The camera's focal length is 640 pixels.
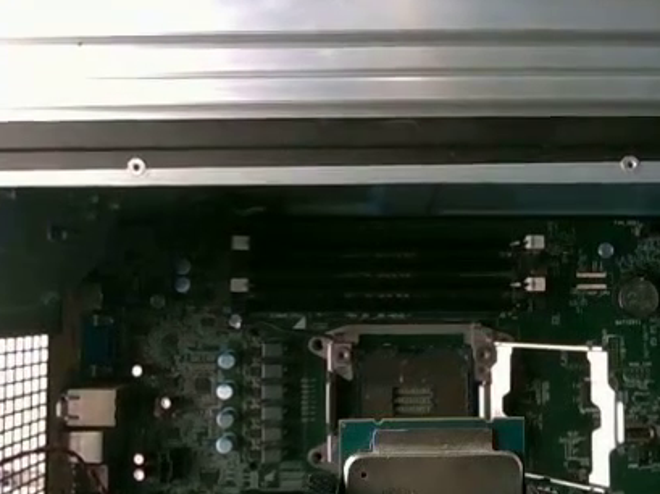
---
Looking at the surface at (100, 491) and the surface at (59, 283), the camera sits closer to the surface at (59, 283).
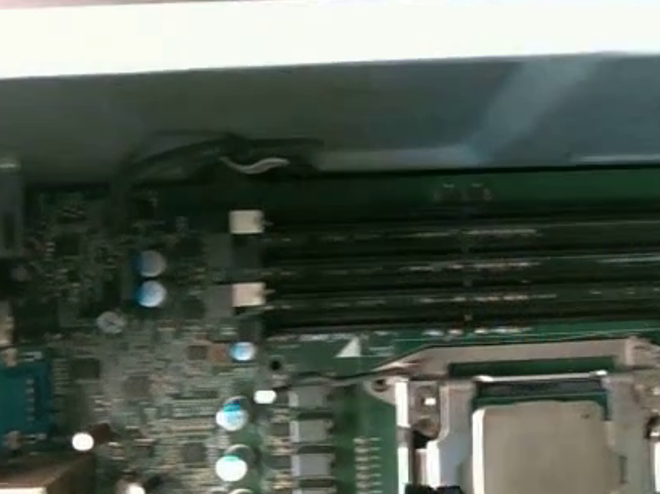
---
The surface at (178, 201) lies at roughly 203 millimeters from the camera.
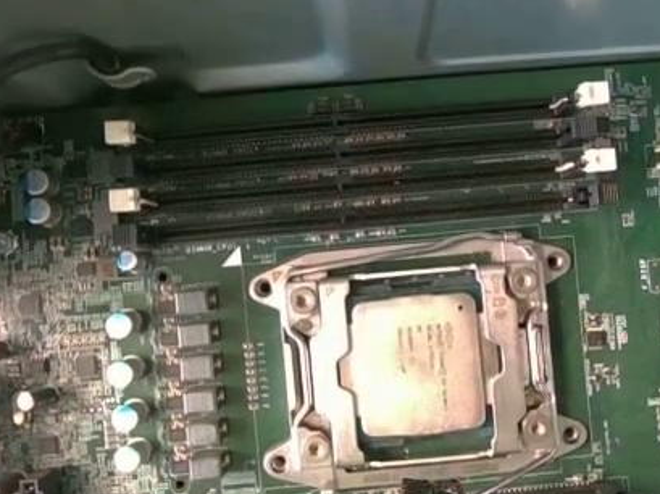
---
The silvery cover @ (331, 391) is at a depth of 198 millimeters.
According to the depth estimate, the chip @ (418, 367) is 195 millimeters from the camera.
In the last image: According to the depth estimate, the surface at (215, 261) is 209 millimeters from the camera.
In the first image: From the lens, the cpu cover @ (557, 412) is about 308 millimeters away.
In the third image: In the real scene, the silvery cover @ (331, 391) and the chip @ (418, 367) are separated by 28 millimeters, point to point.
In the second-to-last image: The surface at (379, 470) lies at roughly 196 millimeters from the camera.
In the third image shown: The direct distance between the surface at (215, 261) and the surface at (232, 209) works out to 18 millimeters.
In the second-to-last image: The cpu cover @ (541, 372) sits 190 millimeters from the camera.
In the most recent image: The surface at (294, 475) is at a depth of 204 millimeters.
